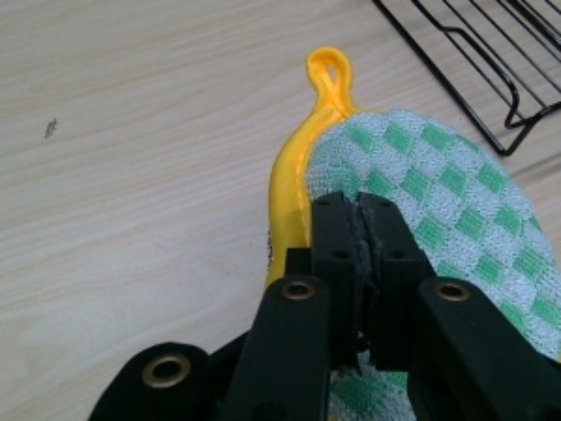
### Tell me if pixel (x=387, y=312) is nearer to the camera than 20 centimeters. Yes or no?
Yes

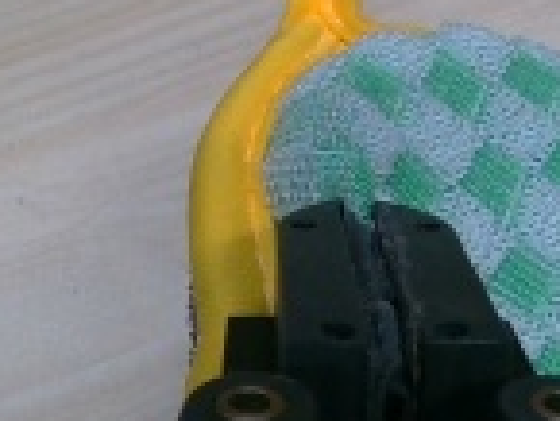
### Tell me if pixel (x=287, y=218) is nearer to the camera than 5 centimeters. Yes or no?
No

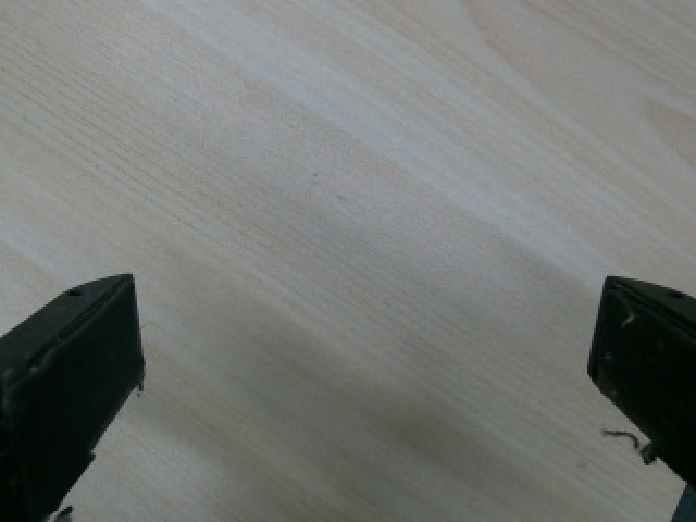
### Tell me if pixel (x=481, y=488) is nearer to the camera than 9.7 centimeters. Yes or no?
No

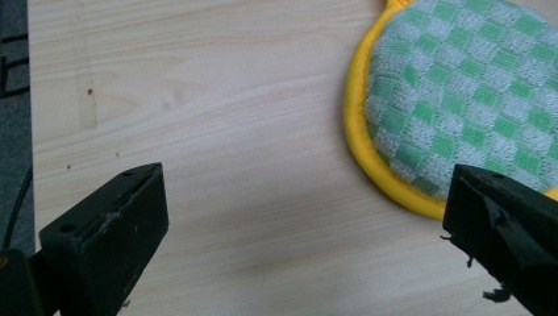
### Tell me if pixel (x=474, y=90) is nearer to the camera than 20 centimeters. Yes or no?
Yes

